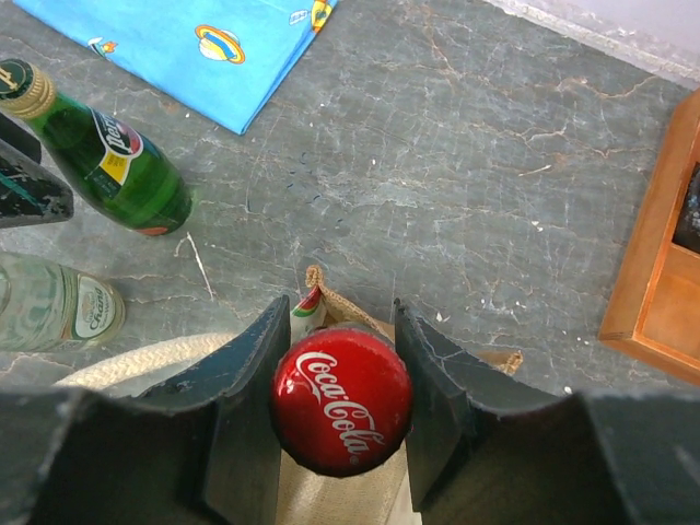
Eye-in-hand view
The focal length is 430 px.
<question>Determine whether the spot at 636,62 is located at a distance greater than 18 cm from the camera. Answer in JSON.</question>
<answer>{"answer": true}</answer>
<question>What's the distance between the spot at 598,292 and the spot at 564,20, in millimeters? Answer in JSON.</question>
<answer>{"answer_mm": 279}</answer>
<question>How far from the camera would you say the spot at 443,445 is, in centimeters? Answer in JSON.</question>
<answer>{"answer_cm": 7.0}</answer>
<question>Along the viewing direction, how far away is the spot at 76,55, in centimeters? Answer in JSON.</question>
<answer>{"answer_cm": 43.5}</answer>
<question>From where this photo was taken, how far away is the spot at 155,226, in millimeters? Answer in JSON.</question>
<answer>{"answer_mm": 359}</answer>
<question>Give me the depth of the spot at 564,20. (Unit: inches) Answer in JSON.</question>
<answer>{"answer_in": 17.0}</answer>
